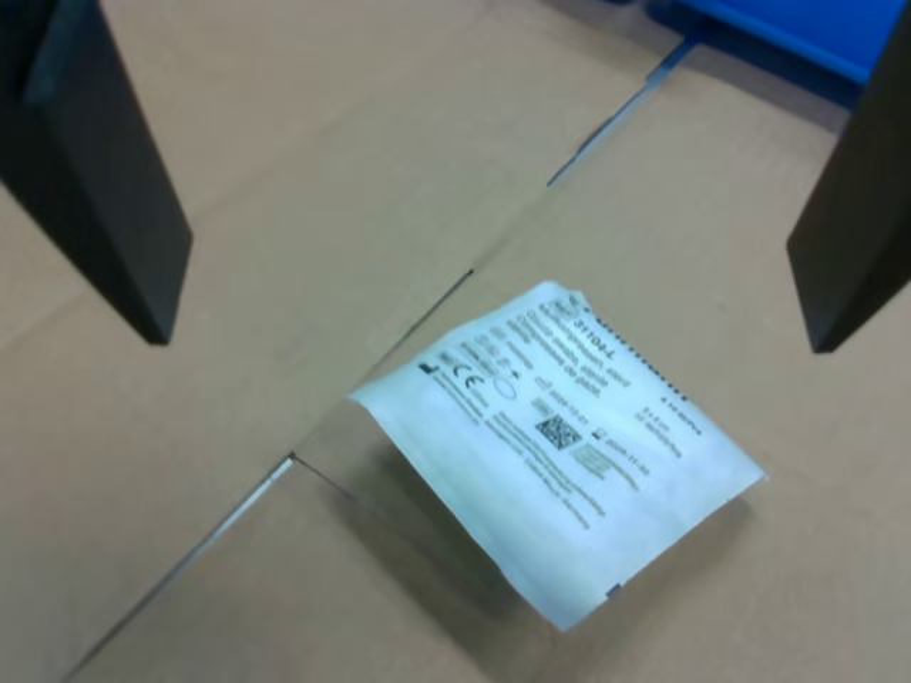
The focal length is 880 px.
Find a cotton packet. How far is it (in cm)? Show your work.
Position in the image: (562, 443)
Opposite edges: (464, 325), (658, 553)
Apparent size = √((658 - 464)² + (553 - 325)²) = 299 px
True size ≈ 6.8 cm
Distance = focal length × true size / apparent size = 880 × 6.8 / 299 = 20.0 cm
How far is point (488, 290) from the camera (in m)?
0.259
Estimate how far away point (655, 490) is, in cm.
19.1
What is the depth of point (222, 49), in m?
0.311
